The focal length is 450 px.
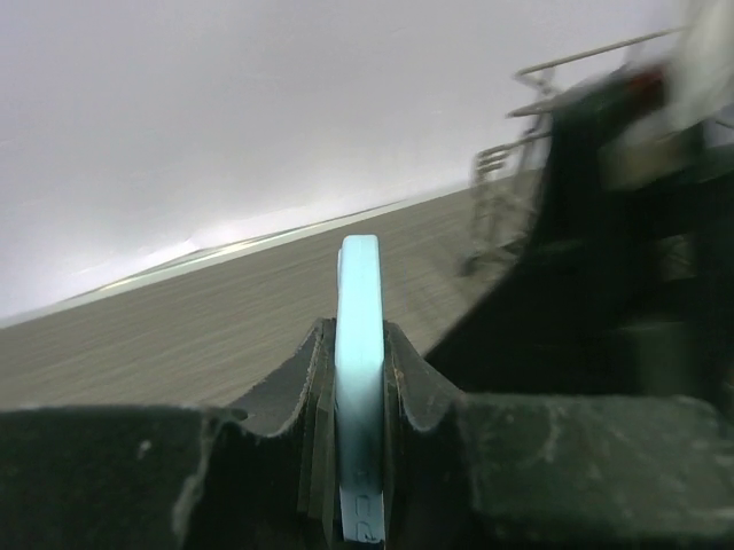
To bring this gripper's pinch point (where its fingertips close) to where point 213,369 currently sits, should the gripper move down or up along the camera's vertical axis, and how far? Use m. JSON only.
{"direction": "down", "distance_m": 0.072}

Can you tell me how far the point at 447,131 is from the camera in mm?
642

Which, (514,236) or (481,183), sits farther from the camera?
(514,236)

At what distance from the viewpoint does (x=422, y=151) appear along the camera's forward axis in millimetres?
646

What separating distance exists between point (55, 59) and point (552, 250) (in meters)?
0.465

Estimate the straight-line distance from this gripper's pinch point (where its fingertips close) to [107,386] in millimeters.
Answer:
380

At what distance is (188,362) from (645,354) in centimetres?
42.7

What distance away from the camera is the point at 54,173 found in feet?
1.471

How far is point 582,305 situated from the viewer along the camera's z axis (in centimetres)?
11.3

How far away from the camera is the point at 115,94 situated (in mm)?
430

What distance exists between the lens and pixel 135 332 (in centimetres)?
47.4

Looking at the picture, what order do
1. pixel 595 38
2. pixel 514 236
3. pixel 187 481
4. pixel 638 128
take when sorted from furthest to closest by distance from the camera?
pixel 595 38
pixel 514 236
pixel 638 128
pixel 187 481

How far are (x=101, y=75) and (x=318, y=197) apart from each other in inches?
11.03

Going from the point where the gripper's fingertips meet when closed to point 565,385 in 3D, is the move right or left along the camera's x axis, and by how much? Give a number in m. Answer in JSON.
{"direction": "right", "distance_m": 0.060}

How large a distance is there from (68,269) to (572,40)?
0.731 meters

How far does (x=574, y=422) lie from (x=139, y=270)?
1.962 feet

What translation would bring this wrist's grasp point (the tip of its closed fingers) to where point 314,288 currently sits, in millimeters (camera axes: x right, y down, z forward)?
(-58, -6, 373)

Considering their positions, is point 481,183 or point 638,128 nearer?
point 638,128

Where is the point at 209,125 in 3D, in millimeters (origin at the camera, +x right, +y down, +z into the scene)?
(-173, -166, 488)

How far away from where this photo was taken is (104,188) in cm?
48.0

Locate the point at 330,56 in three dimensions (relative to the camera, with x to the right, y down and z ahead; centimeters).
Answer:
(-4.1, -24.7, 50.0)

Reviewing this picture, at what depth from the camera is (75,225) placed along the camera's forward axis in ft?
1.605

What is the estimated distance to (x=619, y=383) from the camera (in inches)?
4.37

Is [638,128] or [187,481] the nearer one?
[187,481]

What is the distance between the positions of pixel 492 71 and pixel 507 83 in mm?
37

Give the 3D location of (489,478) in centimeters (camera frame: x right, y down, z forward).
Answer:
(0.9, 1.5, 3.3)

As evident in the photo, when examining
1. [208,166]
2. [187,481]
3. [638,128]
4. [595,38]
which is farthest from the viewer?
[595,38]
